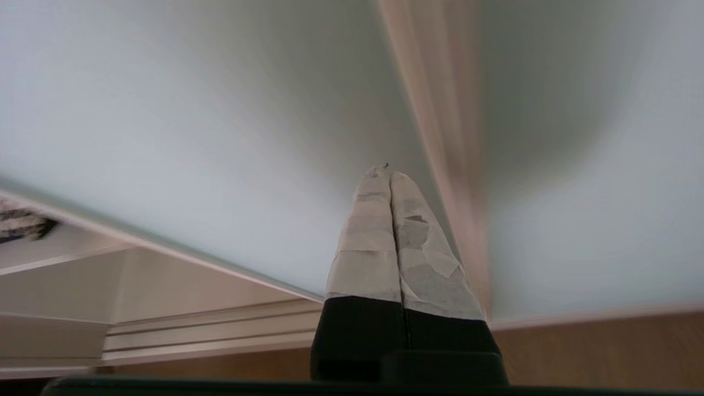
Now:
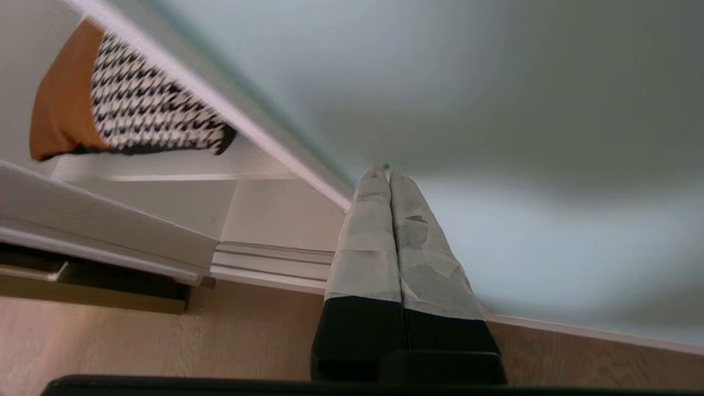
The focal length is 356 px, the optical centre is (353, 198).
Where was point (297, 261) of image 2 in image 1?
[195, 326]
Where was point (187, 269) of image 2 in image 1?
[72, 364]
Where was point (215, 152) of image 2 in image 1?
[37, 236]
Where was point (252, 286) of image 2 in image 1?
[154, 364]
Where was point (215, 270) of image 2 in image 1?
[111, 357]
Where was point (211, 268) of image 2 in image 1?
[104, 356]
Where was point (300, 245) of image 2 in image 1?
[196, 309]
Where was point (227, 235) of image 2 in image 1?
[120, 316]
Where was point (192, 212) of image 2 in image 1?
[70, 300]
